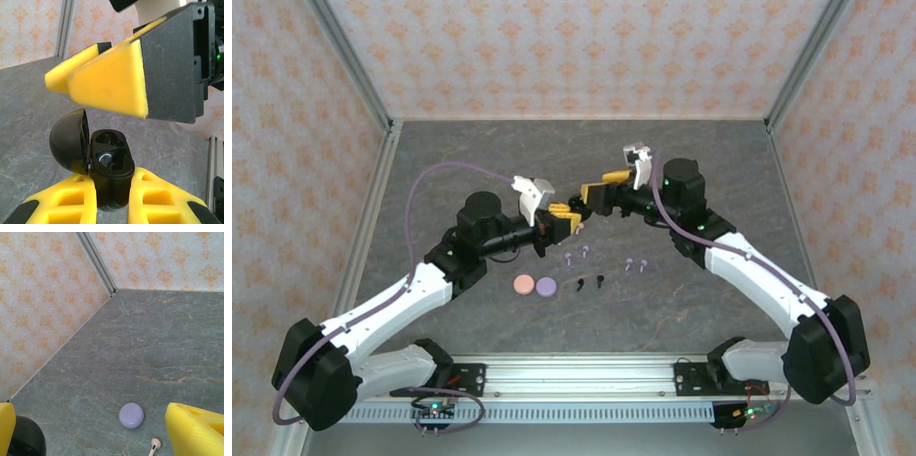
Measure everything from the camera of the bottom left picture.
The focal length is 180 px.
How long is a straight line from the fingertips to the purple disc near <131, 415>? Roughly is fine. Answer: Roughly 0.29 m.
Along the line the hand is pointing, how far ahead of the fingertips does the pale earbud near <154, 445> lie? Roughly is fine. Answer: The pale earbud near <154, 445> is 0.13 m ahead.
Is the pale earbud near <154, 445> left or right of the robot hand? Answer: right
